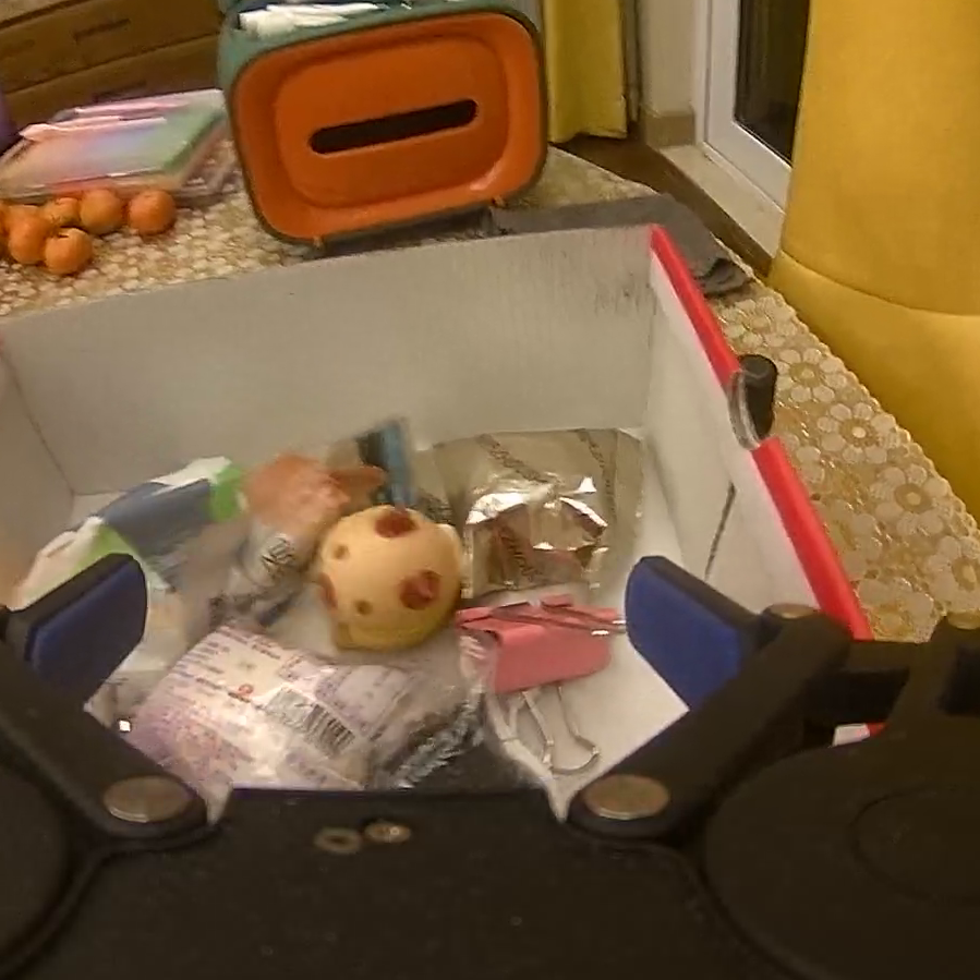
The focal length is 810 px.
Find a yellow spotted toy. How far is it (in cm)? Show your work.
Location: (392, 577)
Endpoints: (319, 596), (462, 558)
Apparent span = √((462 - 319)² + (596 - 558)²) = 148 px
Actual span ≈ 5.0 cm
Depth = focal length × actual span / apparent span = 810 × 5.0 / 148 = 27.4 cm
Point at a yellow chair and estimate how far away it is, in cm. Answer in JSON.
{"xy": [954, 177], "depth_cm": 34.3}
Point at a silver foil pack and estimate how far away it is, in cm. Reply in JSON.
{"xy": [534, 515], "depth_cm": 29.1}
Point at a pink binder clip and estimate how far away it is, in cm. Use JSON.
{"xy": [545, 645], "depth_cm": 26.2}
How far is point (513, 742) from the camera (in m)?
0.256
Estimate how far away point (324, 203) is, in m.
0.492
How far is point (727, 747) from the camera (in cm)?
6.1
